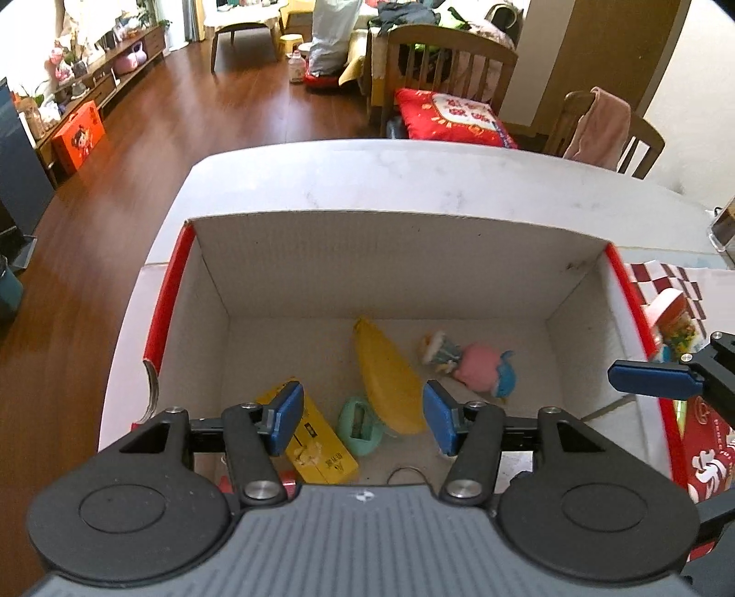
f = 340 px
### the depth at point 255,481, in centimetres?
I'd estimate 6.1 centimetres.

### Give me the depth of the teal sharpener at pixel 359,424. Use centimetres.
Estimated at 20.8 centimetres.

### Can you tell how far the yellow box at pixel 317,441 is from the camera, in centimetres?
18.8 centimetres, roughly.

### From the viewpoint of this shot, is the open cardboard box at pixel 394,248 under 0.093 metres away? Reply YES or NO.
NO

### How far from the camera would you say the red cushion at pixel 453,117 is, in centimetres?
84.3 centimetres, roughly.

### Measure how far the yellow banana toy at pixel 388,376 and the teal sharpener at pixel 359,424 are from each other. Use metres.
I'd say 0.037 metres.

